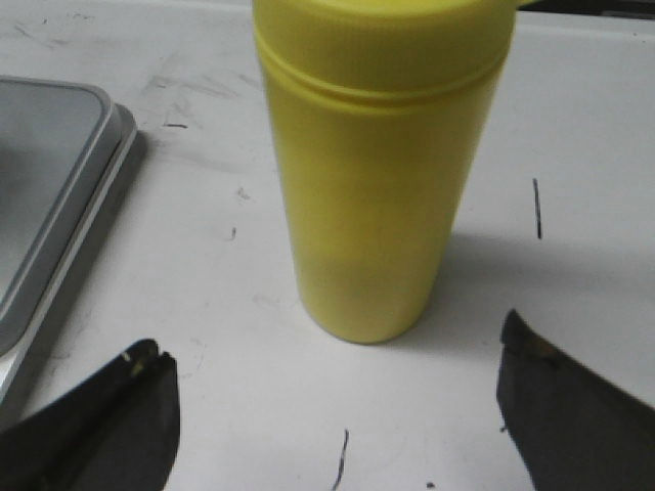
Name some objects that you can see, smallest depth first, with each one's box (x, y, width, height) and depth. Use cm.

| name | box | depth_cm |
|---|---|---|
| yellow cup | [253, 0, 264, 343] | 11.0 |
| gray metal tray | [0, 78, 136, 276] | 24.7 |

